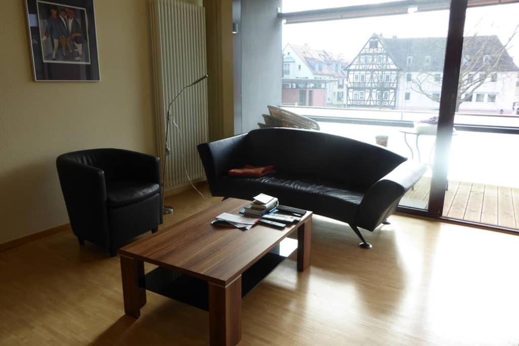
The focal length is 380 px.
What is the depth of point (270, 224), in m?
2.455
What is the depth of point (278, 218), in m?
2.537
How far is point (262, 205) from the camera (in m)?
2.645
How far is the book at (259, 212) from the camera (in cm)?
260.2
